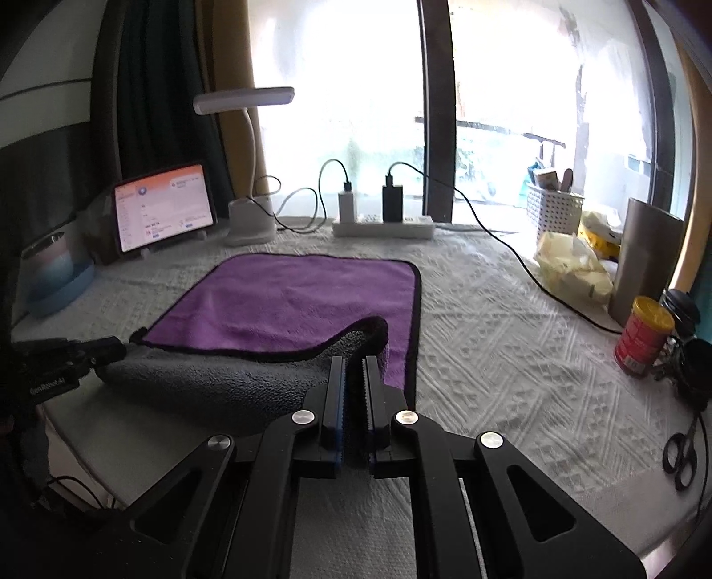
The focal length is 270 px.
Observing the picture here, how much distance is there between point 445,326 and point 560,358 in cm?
12.3

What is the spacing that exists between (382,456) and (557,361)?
8.72 inches

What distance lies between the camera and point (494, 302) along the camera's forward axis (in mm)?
290

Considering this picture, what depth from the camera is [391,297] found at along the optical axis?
30.2 cm

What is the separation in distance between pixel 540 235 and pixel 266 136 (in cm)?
69.4

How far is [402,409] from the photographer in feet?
0.283

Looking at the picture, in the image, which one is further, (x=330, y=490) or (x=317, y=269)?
(x=317, y=269)

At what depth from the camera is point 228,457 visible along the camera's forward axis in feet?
0.191

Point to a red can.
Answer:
(643, 336)

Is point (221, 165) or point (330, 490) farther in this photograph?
point (221, 165)

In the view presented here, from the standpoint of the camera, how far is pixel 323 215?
2.248ft

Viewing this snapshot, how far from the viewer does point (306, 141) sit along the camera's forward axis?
0.632 m

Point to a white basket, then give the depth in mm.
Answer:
[554, 207], 375 mm

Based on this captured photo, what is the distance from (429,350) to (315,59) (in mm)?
720

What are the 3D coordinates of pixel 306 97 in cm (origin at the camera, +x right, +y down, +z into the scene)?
(-11.8, -49.5, 56.9)

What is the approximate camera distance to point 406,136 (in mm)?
597

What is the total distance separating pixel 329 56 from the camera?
504 mm

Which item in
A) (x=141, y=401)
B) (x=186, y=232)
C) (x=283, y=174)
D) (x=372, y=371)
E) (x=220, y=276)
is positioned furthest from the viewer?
(x=283, y=174)

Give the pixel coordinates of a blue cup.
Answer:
(49, 271)

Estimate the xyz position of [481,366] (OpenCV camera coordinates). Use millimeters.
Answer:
(109, 64, 208)
